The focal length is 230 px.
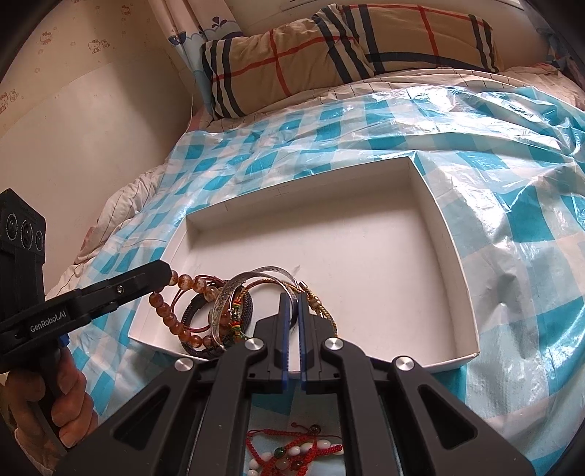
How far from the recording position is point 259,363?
0.072 m

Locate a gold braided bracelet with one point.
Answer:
[318, 304]

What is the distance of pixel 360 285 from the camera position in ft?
0.538

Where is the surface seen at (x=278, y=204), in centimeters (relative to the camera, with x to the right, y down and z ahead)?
(-1.8, -4.7, 25.3)

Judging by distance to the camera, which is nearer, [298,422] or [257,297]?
[298,422]

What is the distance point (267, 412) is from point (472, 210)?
0.216 metres

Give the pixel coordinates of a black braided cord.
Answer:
(194, 311)

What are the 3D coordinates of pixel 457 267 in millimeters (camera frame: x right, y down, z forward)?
(98, 13, 109)

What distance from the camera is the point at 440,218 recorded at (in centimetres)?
13.3

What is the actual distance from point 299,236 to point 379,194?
0.304 feet

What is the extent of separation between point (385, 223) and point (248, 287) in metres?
0.134

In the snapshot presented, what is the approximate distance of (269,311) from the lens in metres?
0.179

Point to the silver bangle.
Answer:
[222, 301]

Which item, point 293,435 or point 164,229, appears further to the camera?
point 164,229

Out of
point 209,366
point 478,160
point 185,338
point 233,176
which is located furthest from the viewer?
point 233,176

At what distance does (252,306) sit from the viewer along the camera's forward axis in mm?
187

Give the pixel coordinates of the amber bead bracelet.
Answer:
(172, 311)

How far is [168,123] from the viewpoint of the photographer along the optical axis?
862mm

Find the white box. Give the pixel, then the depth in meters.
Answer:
[454,257], 0.113 meters

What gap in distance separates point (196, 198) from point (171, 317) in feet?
1.058

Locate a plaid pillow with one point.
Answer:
[347,48]

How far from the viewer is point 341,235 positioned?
20.3cm

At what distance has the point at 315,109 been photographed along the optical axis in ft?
1.762
